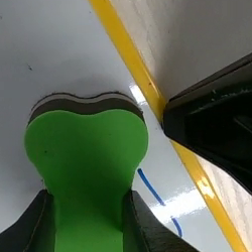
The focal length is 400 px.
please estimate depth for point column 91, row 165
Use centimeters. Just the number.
13.1
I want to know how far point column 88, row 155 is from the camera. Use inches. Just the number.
5.1
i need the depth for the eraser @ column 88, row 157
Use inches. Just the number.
5.1
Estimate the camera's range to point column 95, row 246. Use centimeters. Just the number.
14.6
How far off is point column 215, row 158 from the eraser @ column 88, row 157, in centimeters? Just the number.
4.1
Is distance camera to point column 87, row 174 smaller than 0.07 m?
No
